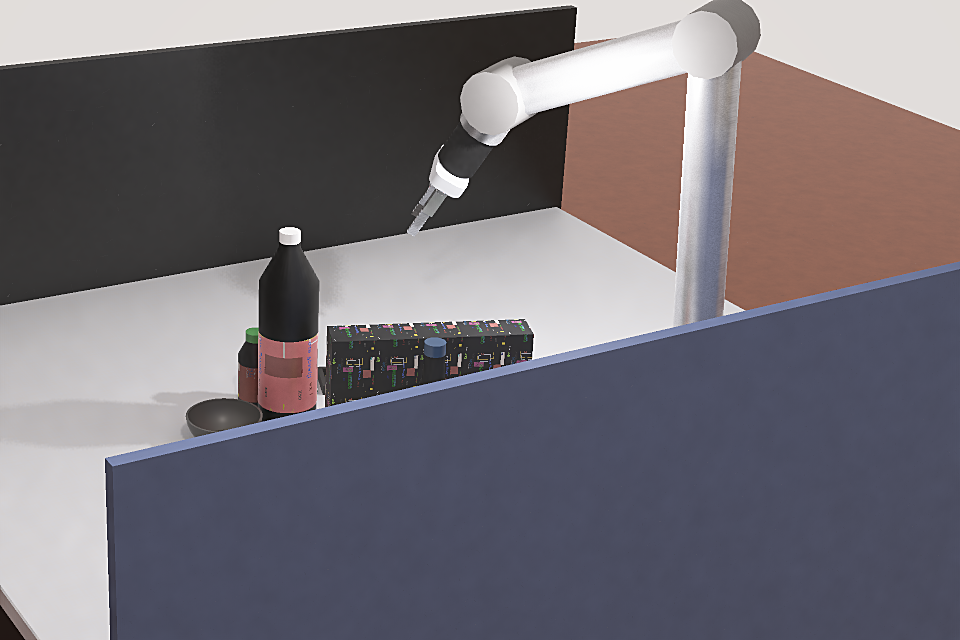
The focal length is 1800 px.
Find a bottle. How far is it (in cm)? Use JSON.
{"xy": [288, 331], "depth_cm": 261.0}
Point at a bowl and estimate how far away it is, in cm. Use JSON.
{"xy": [221, 415], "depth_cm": 268.6}
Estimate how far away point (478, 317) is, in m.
3.125
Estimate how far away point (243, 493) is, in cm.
191.1
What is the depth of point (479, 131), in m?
2.723
